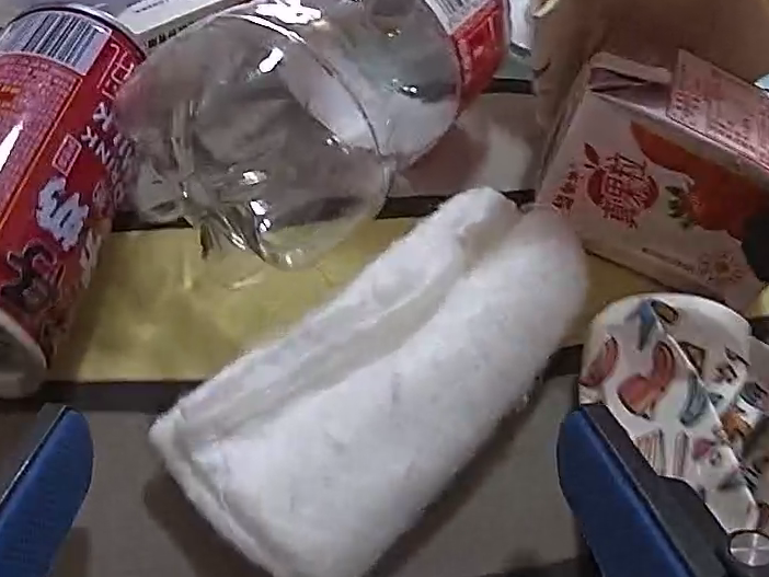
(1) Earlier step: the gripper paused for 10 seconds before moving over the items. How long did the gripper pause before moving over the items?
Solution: 10 seconds
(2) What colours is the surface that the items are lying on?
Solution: Grey and yellow with dark stripes
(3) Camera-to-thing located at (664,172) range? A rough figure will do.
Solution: I'd estimate 144 mm.
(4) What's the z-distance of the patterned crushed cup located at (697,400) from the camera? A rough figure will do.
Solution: Maybe 114 mm.
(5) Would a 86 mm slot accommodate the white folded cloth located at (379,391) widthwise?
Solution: yes
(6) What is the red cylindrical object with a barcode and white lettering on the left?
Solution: It is a drink can.
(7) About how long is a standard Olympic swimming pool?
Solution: About 50 metres
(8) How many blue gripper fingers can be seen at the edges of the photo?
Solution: There are two blue gripper fingers.
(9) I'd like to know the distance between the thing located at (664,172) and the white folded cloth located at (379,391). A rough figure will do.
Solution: That's roughly 84 mm.
